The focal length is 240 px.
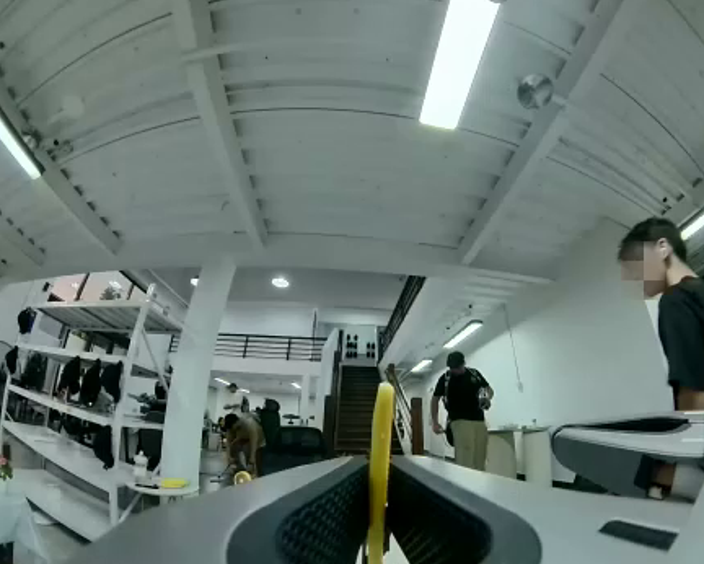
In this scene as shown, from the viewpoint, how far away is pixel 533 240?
2.20 m

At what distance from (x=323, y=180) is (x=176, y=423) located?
7.167ft

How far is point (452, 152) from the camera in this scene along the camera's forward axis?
1.63 m

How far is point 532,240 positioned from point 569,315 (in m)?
0.94

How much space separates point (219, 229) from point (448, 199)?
2.18 metres

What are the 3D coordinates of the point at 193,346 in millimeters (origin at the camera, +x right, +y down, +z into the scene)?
(-1325, 476, 1839)

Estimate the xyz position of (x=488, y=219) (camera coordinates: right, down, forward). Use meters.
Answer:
(1.117, -0.567, 1.900)

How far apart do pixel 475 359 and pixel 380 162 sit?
3540 mm

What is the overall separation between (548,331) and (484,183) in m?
1.94

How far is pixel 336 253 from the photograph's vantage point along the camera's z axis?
2.42 m

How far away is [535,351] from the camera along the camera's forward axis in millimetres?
2489

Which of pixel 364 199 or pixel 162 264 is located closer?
pixel 364 199

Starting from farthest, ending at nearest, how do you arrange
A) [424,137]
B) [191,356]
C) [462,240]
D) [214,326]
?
[462,240], [214,326], [191,356], [424,137]

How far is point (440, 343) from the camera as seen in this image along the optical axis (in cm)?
445.0

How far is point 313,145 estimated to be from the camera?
1704mm

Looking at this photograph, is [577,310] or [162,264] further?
[162,264]

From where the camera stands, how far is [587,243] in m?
1.95

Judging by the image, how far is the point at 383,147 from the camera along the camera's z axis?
1679 mm

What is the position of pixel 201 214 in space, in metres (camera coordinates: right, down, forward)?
(-1.435, -0.685, 2.245)

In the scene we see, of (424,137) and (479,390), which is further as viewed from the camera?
(479,390)

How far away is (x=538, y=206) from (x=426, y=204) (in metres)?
1.02

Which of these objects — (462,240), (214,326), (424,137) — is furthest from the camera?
(462,240)

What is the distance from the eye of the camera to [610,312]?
5.175 feet
